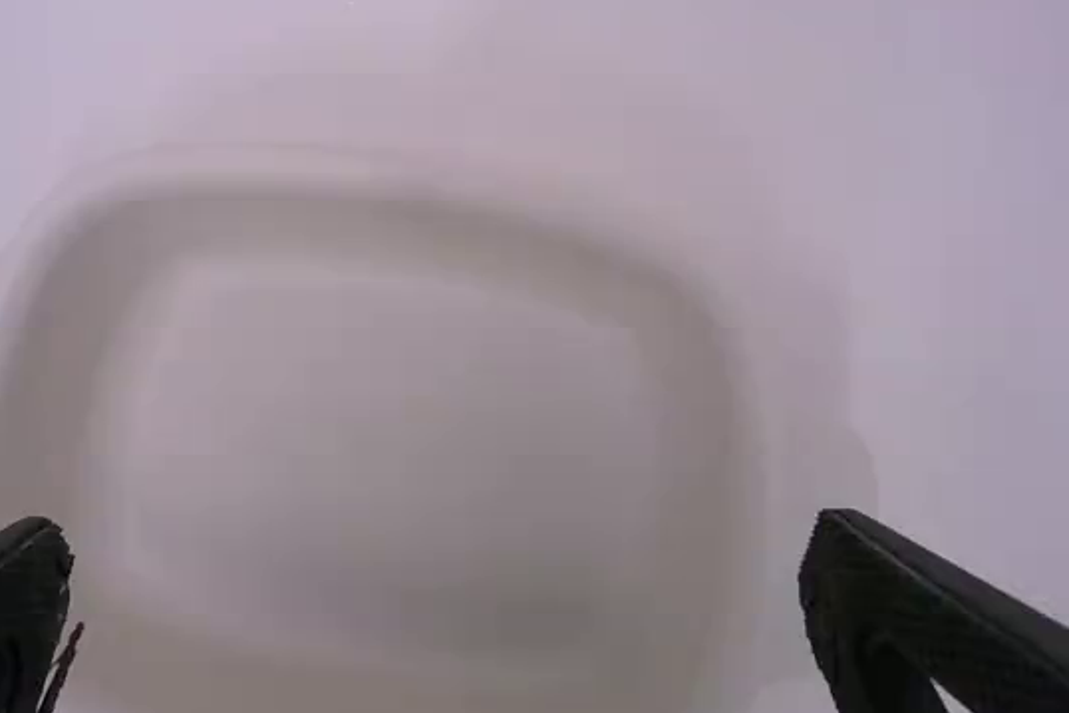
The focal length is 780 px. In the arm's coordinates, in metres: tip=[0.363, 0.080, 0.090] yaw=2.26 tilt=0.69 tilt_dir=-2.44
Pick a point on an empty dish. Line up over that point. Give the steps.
Empty dish: pixel (392, 424)
Spot straight below the gripper: (449, 503)
Offset right in the image ≈ -0.016 m
Offset up in the image ≈ 0.022 m
Image right, in the arm's axes = (cos(yaw), sin(yaw)) = (cos(2.26), sin(2.26)) = (-0.636, 0.772)
Image up, in the arm's axes = (-sin(yaw), cos(yaw)) = (-0.772, -0.636)
Move = offset right * image right + offset up * image up = -0.016 * (-0.636, 0.772) + 0.022 * (-0.772, -0.636) = (-0.007, -0.026) m
Target = tip + move = (0.363, 0.080) + (-0.007, -0.026) = (0.356, 0.054) m
Length of the move = sqrt((-0.007)^2 + (-0.026)^2) = 0.027 m
Lined up before moving (within 0.02 m)? 0.027 >= 0.02, so no
